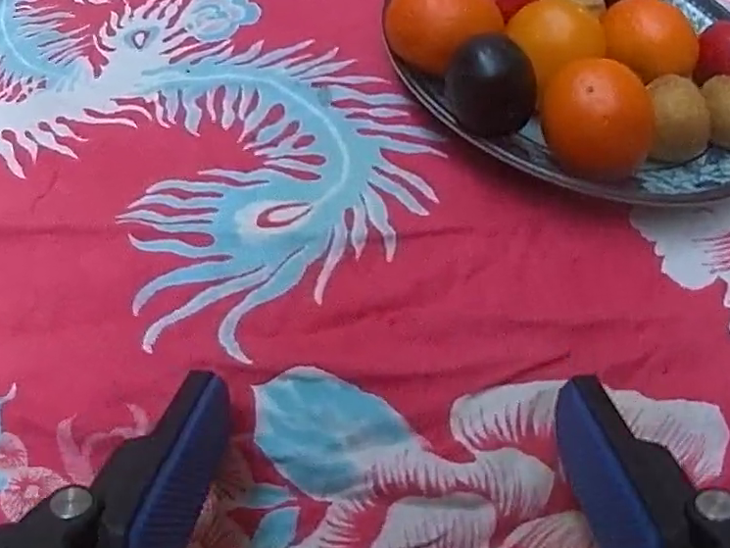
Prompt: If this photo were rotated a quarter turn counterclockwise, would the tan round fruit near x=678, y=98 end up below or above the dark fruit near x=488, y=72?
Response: above

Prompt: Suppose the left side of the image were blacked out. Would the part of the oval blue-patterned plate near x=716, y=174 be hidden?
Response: no

